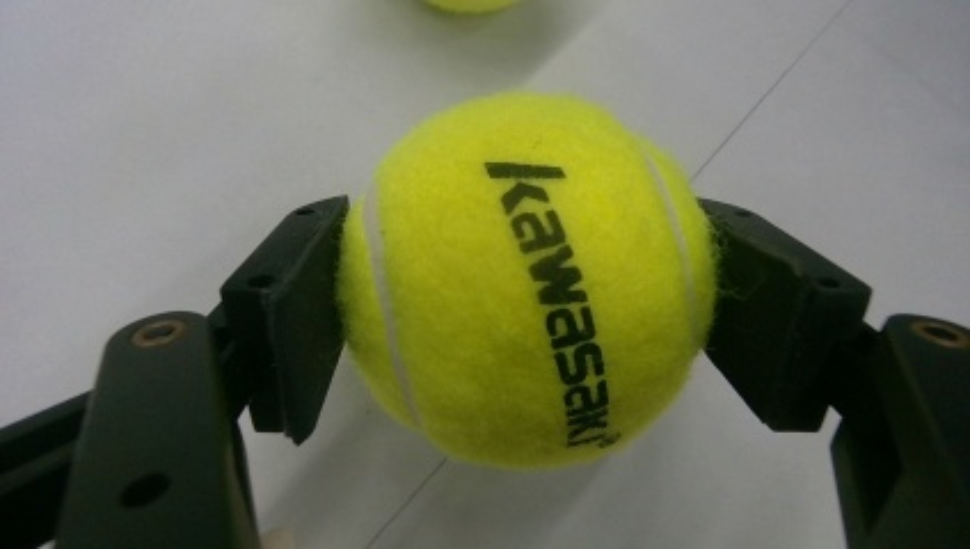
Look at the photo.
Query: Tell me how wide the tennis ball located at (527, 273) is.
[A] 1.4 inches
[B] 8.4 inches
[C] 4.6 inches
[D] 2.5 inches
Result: [D]
